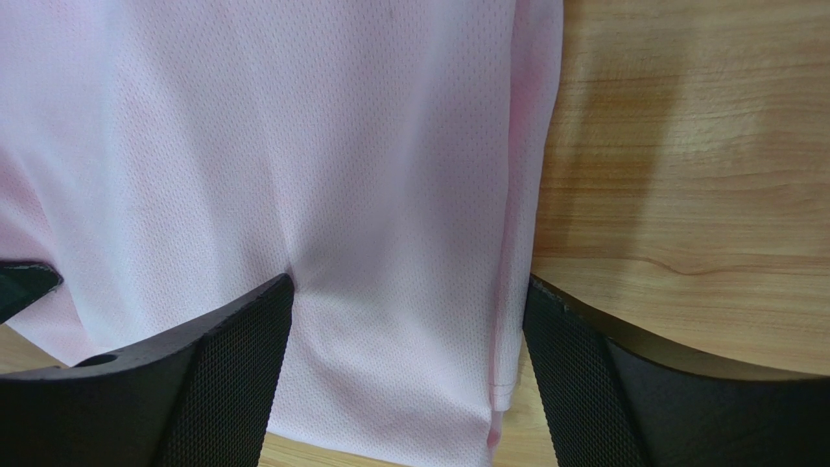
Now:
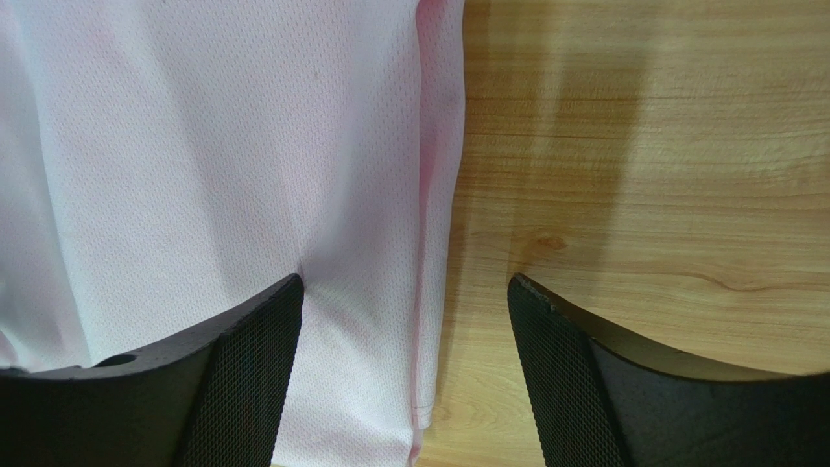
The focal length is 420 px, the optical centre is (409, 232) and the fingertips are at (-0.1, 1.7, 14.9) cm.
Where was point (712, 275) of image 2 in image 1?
[659, 259]
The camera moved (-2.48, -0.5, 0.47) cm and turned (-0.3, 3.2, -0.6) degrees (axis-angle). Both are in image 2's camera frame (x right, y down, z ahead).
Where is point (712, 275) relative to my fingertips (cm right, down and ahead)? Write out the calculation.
In image 1: (659, 259)
Lens distortion: small
With the camera's turn undone = (659, 259) rotated by (0.3, -3.2, 0.6) degrees = (628, 258)
Shift in x = 628 − 712 = -84 px
Pixels from centre = 628 − 409 = 219 px
Depth = (focal length × move right − pixels from centre × move ahead) / shift = (420 × (-2.48) − 219 × 0.47) / (-84) = (-1041.6 − 102.93) / (-84) = -1144.53 / (-84) = 13.6 cm
Right of the camera = (x − centre x) × depth / focal length = (712 − 409) × 13.6 / 420 = 9.8 cm
Down from the camera = (y − centre y) × depth / focal length = (275 − 232) × 13.6 / 420 = 1.4 cm
From the fingertips = (right, down, depth) − fingertips = (9.8, 1.4, 13.6) − (-0.1, 1.7, 14.9) = (9.9, -0.3, -1.3) cm
Between the fingers? no
